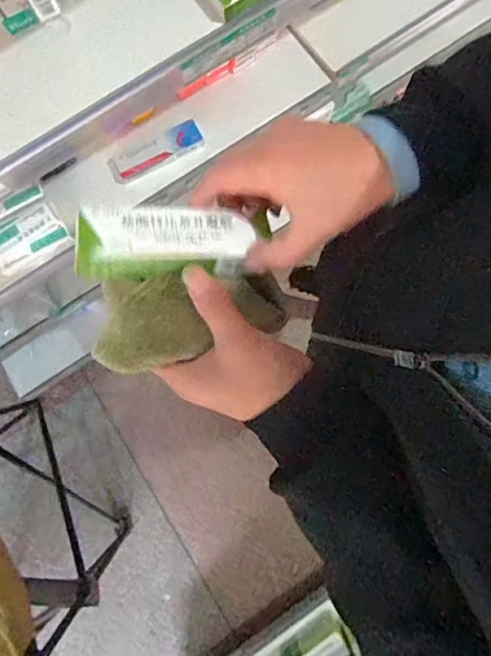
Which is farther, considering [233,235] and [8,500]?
[8,500]

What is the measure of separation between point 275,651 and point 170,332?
1.141 metres

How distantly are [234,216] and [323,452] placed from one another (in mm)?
170

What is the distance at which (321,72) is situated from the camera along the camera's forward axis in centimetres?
77.1

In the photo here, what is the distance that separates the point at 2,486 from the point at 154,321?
119.5 cm

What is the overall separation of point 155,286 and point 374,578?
220 millimetres

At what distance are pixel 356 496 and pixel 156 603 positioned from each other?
117.3cm

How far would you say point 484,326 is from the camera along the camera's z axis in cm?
35.0

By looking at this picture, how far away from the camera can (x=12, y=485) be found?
1343mm

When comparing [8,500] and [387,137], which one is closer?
[387,137]

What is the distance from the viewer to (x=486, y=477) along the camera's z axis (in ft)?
1.064

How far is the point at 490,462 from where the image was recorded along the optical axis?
32.7 cm

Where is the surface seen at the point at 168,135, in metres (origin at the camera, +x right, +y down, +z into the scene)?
(-0.117, -0.293, 0.712)

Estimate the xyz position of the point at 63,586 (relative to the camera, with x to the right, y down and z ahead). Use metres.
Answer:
(-0.333, 0.453, 1.012)

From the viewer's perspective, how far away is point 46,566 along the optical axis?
1308mm

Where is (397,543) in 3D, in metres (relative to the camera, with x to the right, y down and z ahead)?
(0.087, 0.118, 0.321)

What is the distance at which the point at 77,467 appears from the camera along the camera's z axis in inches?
51.57

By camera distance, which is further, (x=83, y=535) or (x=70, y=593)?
(x=83, y=535)

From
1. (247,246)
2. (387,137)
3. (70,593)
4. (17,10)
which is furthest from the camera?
(70,593)

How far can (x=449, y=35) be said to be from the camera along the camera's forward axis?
1.081 m

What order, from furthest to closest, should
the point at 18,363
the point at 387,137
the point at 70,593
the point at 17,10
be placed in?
1. the point at 18,363
2. the point at 70,593
3. the point at 17,10
4. the point at 387,137

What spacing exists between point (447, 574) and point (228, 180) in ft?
0.850

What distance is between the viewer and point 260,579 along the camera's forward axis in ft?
4.402
